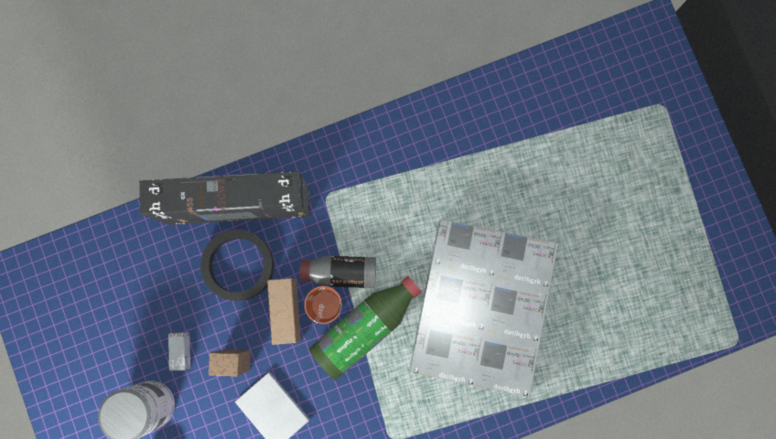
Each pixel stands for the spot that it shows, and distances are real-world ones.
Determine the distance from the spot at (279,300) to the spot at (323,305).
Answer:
8 cm
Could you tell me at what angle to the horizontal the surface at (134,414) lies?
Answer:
0°
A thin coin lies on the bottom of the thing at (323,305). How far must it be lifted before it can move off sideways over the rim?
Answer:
5 cm
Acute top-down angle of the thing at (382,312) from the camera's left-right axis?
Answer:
41°
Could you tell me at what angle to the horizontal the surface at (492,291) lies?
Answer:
0°
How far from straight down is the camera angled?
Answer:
6°
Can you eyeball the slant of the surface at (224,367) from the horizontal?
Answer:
0°
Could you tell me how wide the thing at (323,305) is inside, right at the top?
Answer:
5 cm
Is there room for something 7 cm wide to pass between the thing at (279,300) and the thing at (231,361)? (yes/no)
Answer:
No
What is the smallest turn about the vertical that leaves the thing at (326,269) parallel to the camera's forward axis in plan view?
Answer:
87°
